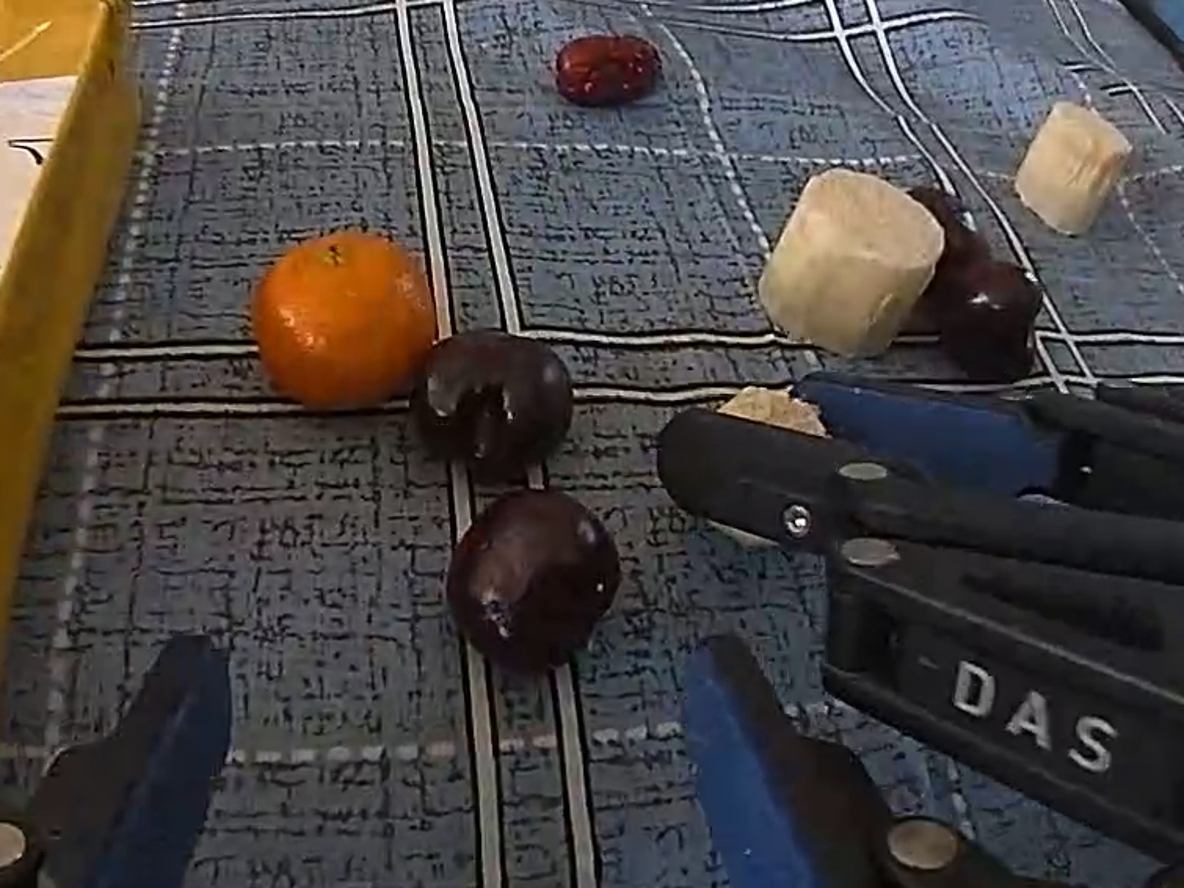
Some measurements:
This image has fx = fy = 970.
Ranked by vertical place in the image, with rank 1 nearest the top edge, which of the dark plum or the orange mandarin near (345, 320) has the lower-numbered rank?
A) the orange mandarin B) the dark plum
A)
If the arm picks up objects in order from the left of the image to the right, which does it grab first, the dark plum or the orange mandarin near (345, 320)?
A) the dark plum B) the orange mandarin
B)
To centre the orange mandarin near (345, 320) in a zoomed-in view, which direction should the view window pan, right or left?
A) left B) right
A)
